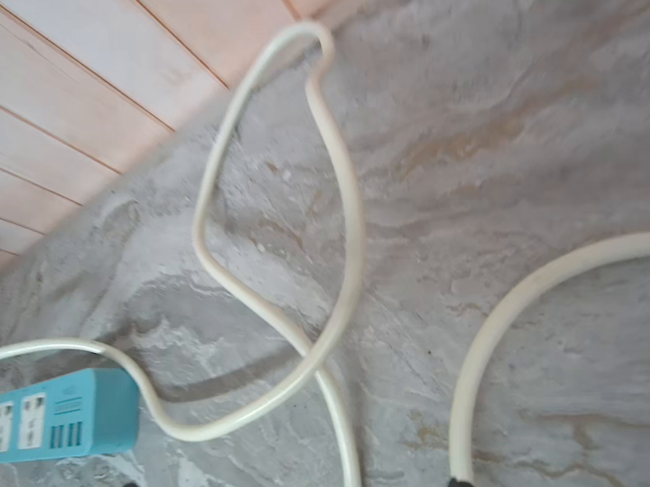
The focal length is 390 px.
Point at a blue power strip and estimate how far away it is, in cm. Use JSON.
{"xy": [71, 415], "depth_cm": 25.6}
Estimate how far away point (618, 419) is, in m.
0.13
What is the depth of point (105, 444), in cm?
24.3
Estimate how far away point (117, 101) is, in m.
0.31
